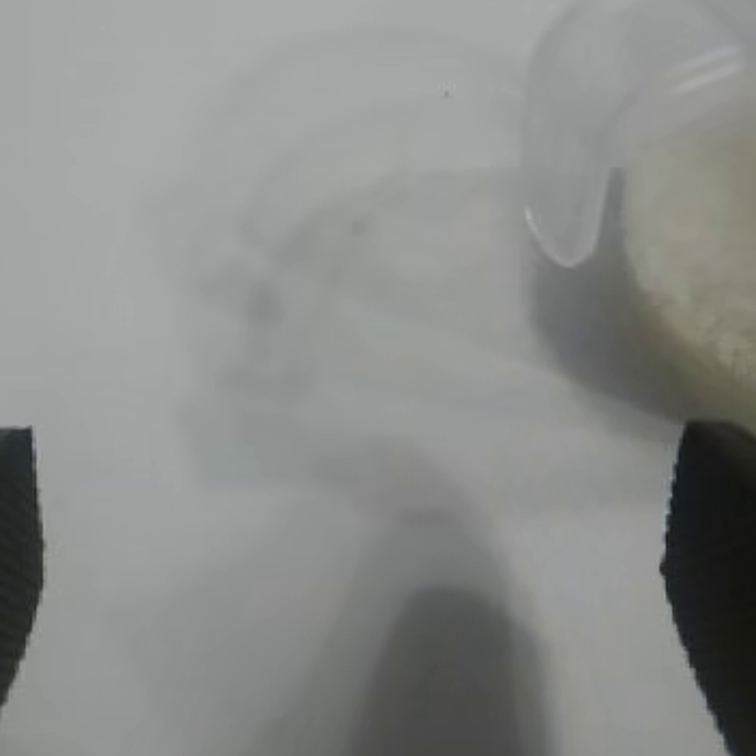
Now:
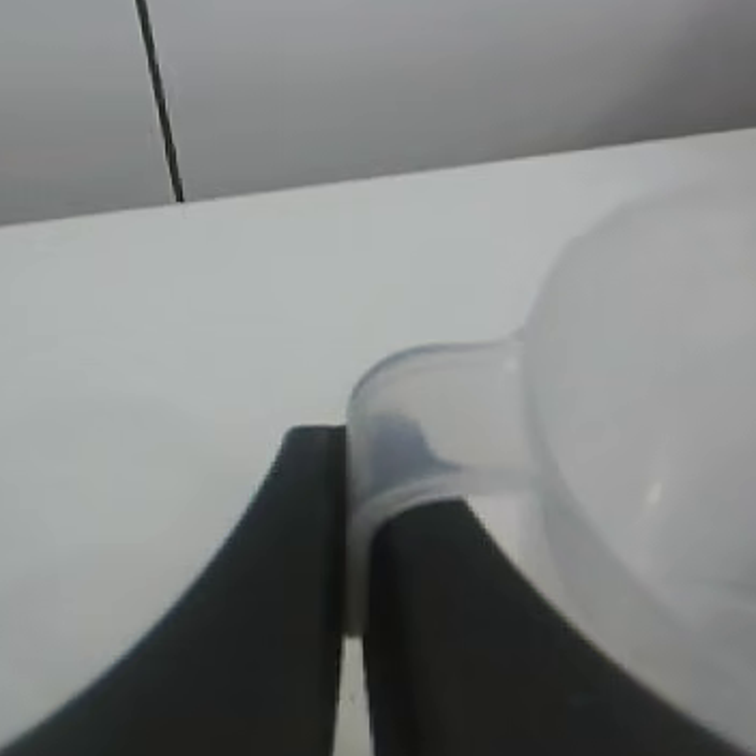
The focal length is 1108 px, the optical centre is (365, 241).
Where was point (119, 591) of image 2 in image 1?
[192, 65]
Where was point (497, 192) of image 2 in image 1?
out of view
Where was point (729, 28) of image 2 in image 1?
out of view
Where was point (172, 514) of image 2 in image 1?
[232, 1]
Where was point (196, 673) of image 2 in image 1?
on the gripper
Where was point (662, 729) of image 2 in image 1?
on the gripper
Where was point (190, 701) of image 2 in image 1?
on the gripper
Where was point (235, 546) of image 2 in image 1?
on the gripper
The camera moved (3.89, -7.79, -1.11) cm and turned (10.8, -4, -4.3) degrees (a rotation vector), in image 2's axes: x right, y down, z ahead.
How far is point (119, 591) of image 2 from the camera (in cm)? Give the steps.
Same point in image 1: (192, 65)
Lens distortion: small
Without the rotation = (192, 65) rotated by (-10.8, 4, 4.3) degrees = (278, 266)
Shift in y = 266 − 591 = -325 px
Pixels from centre = 266 − 241 = 25 px
Depth = (focal length × move down − pixels from centre × move ahead) ÷ shift = (1108 × (-7.79) − 25 × (-1.11)) ÷ (-325) = (-8631.32 − (-27.75)) ÷ (-325) = -8603.57 ÷ (-325) = 26.5 cm
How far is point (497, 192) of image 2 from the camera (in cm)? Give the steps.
Same point in image 1: out of view, so can't triangulate
Depth by eye ≈ 38.6 cm
